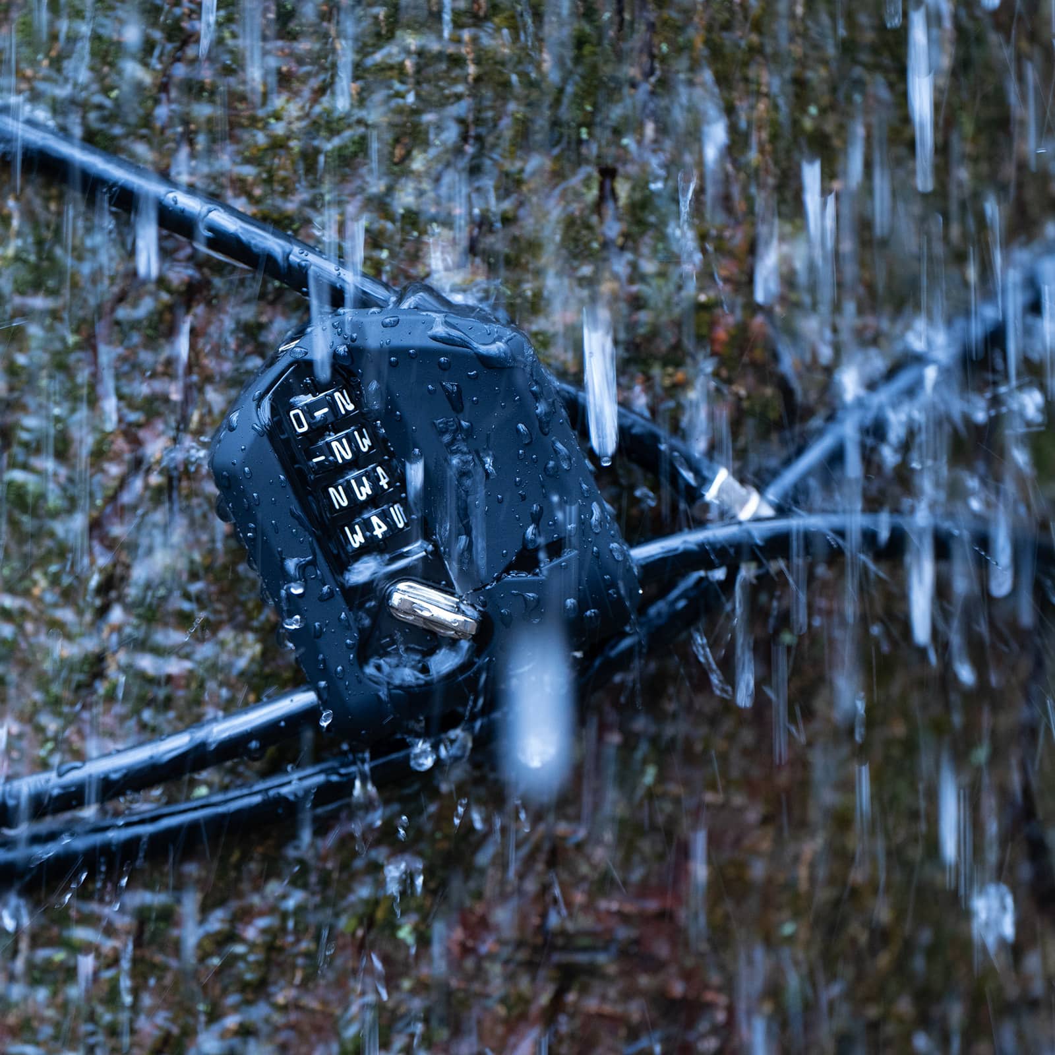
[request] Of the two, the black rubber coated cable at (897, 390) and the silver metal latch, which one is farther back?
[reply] The black rubber coated cable.
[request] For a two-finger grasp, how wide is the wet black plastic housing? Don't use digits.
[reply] Five centimetres.
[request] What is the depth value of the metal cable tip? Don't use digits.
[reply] Twenty-three centimetres.
